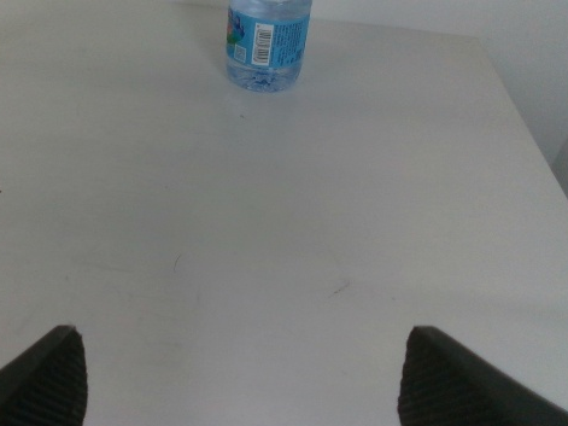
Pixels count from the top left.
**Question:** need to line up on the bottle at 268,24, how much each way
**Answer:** 3.1 cm right, 6.4 cm up

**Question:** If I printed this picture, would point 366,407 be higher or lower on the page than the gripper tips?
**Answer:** Lower

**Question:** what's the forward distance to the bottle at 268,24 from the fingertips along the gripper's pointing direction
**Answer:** Approx. 36.0 cm

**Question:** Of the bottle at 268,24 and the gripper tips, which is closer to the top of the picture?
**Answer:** The bottle at 268,24

